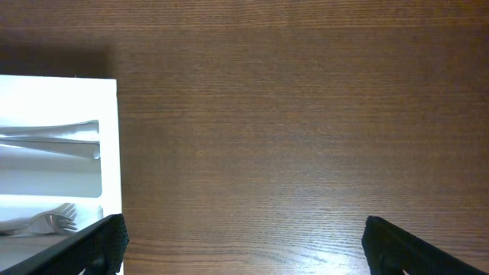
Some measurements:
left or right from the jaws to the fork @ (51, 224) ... left
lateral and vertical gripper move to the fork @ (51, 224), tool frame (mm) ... left: 225, down: 142
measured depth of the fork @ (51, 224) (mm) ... 288
